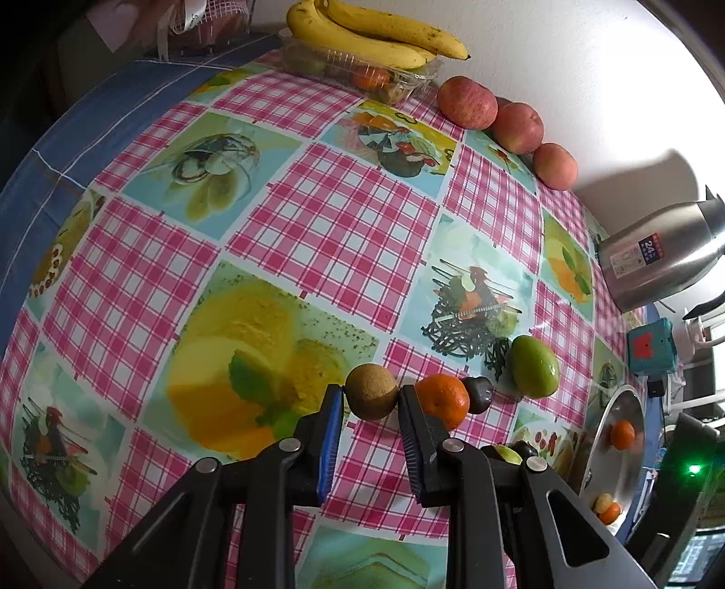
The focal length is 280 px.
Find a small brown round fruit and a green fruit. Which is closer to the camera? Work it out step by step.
Small brown round fruit: at (371, 387), depth ≈ 11.7 cm
Green fruit: at (534, 364), depth ≈ 17.8 cm
Compare the depths: 11.7 < 17.8
Closer to the camera: small brown round fruit
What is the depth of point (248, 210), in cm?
17.2
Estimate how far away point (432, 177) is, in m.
0.23
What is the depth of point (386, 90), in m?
0.23
